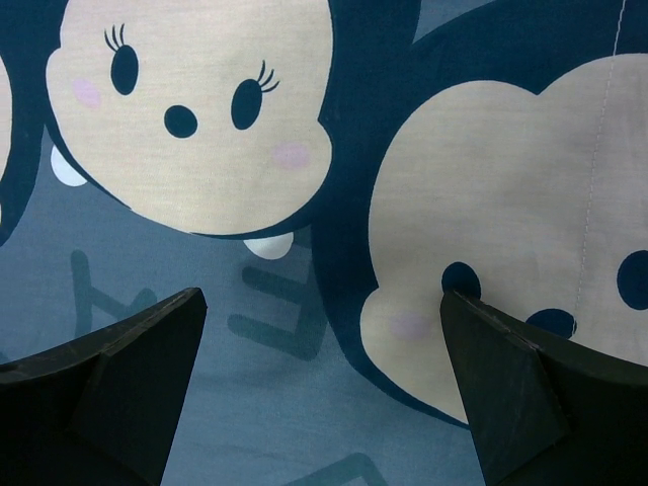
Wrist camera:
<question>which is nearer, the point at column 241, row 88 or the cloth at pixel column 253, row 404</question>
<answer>The point at column 241, row 88.</answer>
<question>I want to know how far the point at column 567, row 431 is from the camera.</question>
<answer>7.1 cm.</answer>
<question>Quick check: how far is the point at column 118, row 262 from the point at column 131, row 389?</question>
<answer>10.6 cm.</answer>
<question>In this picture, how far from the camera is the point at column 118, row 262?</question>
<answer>18.5 cm.</answer>
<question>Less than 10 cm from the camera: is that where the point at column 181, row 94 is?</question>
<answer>Nope.</answer>
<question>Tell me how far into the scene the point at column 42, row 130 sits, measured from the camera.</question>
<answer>18.4 cm.</answer>
